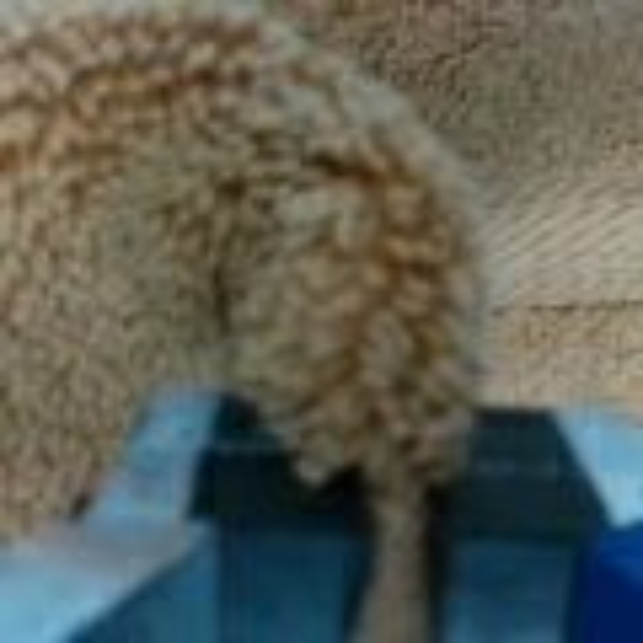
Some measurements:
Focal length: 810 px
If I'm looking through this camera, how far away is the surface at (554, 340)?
Approx. 0.168 m.

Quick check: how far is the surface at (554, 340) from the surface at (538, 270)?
Approx. 0.015 m.

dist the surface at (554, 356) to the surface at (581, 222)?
Approx. 0.028 m.

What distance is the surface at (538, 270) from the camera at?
Approx. 0.163 m.

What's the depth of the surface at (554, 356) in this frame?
Approx. 0.169 m.

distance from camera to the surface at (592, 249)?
Approx. 0.162 m.

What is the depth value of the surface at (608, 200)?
Approx. 0.157 m.

